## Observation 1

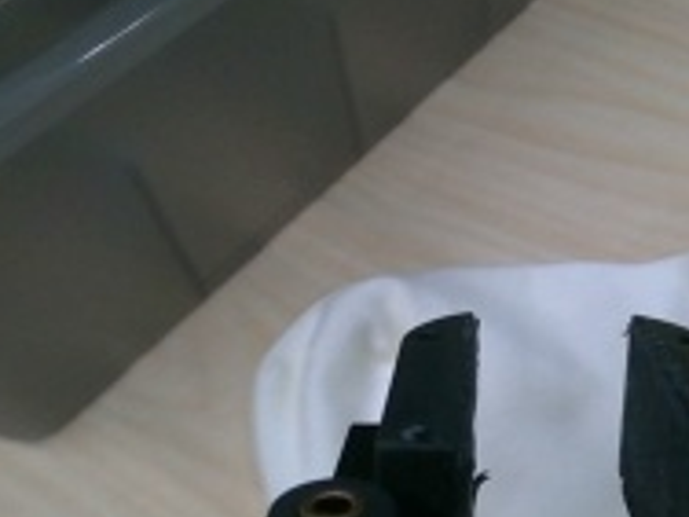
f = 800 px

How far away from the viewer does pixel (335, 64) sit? About 7.8in from the camera.
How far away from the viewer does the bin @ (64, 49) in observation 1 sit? It's 5.7in away.
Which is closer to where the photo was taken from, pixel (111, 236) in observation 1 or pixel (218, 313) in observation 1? Closer: pixel (111, 236) in observation 1
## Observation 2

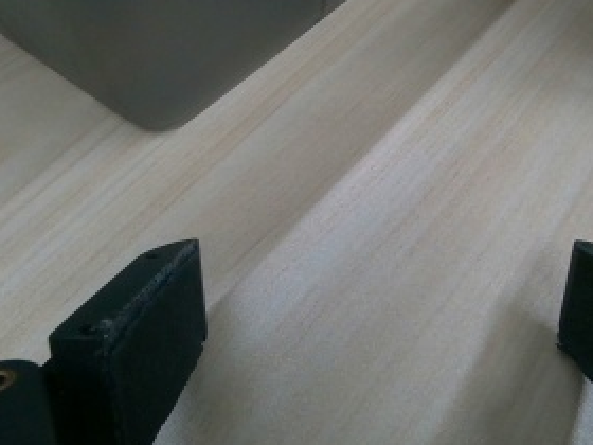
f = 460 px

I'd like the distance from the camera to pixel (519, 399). I'd say 3.7in.
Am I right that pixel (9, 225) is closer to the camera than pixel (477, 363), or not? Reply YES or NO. NO
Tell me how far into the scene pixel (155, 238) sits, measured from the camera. I'd say 4.7in.
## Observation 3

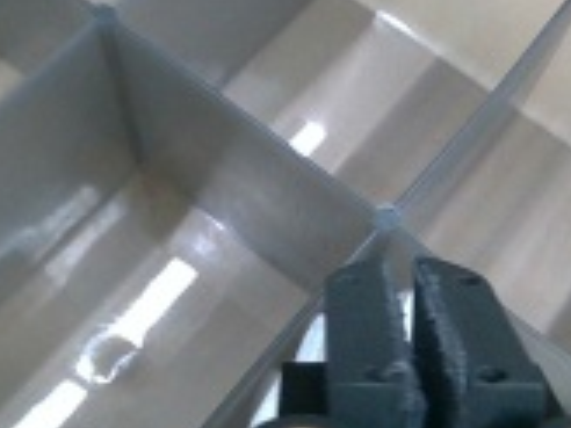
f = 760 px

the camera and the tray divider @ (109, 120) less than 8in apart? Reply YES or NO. YES
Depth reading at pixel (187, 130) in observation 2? Around 5.4in.
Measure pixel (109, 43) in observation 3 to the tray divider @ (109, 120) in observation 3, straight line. ~0.8in
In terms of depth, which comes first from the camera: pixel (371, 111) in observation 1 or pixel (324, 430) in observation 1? That's pixel (324, 430) in observation 1.
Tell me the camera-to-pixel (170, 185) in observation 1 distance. Roughly 7.0in.
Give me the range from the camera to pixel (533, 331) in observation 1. I'd say 7.1in.
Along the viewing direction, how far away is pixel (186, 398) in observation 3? Estimated at 6.1in.
